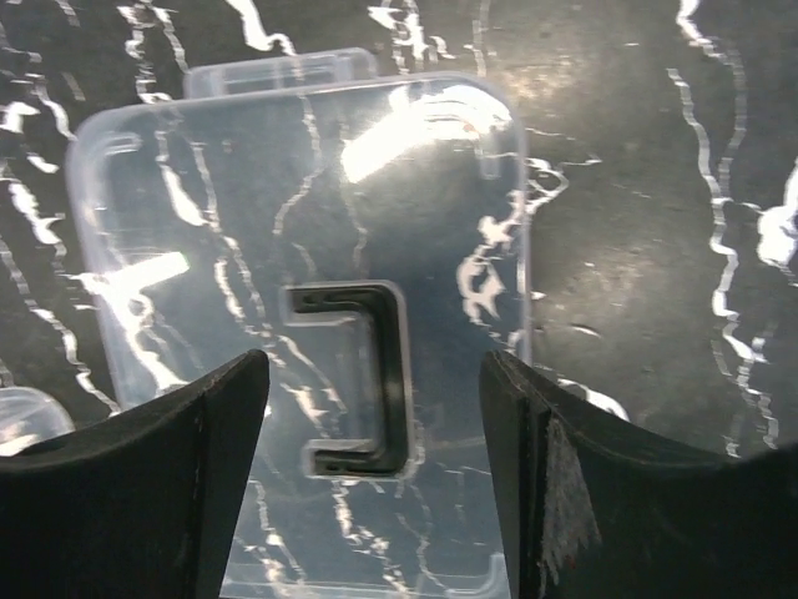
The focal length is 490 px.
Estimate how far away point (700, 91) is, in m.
0.163
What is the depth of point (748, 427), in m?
0.192
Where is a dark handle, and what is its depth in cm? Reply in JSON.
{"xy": [383, 458], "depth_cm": 21.1}
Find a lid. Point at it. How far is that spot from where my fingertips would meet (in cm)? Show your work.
Where the fingertips would meet: pixel (373, 359), depth ≈ 14.9 cm
Lid: pixel (333, 227), depth ≈ 19.4 cm
Ahead = object depth - fingertip depth = 19.4 - 14.9 = 4.5 cm
Right of the fingertips ≈ -1.8 cm
Down from the fingertips ≈ -4.7 cm
Straight-line distance = √(ahead² + right² + down²) = √(4.5² + (-1.8)² + (-4.7)²) = 6.8 cm
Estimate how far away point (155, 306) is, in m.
0.215
